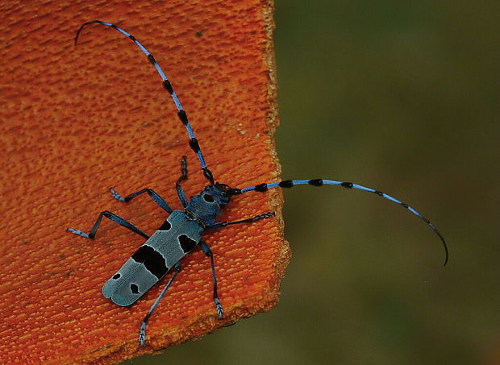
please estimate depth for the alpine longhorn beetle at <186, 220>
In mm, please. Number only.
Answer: 155
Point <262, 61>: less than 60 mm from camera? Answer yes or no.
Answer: no
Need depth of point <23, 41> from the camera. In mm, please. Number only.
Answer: 148
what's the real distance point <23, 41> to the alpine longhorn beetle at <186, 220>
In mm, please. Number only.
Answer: 41
